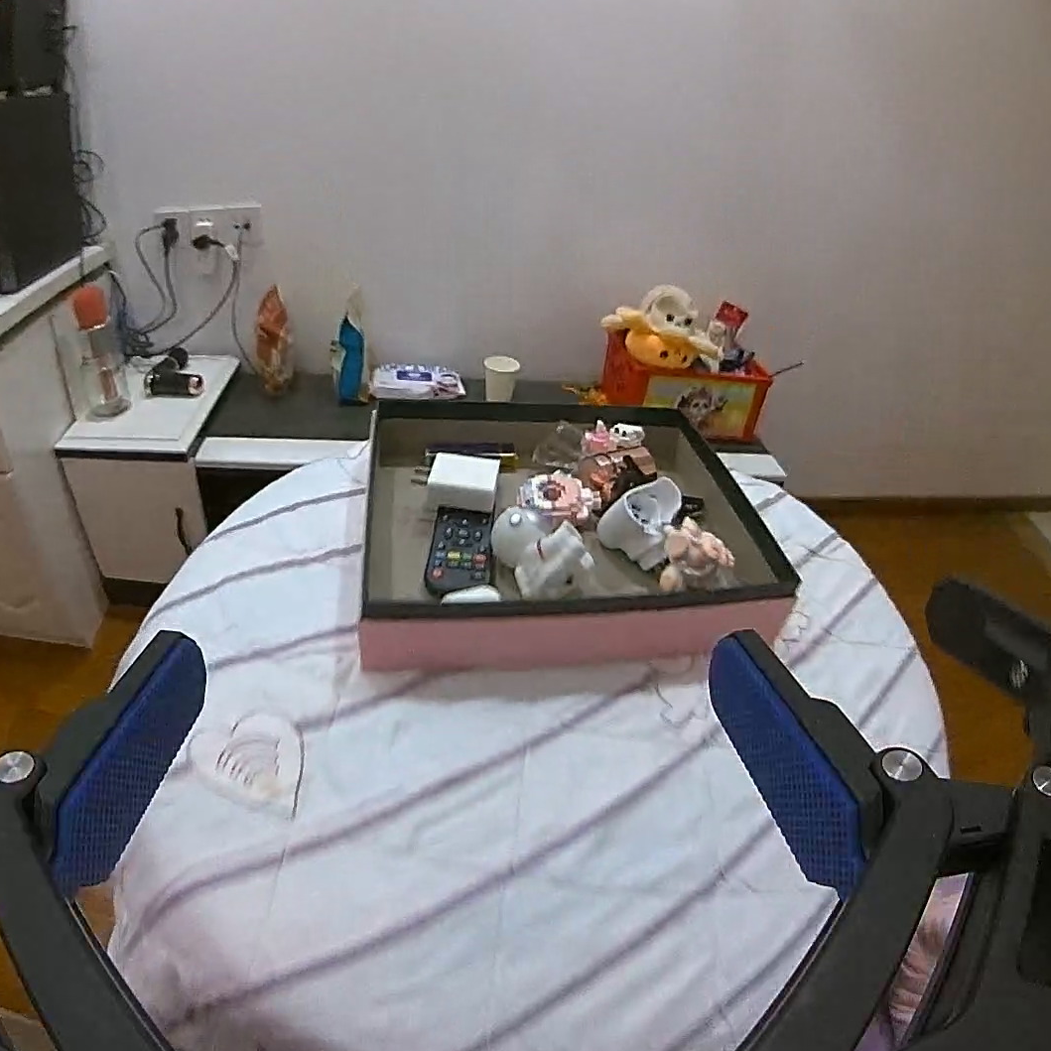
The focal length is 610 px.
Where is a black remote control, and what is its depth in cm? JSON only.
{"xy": [458, 557], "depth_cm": 41.8}
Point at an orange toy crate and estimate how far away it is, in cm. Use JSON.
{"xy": [722, 409], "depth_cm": 119.8}
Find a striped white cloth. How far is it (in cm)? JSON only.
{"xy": [524, 883], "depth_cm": 24.1}
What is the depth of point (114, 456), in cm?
102.0
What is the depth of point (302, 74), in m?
1.020
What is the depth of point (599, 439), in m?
0.522
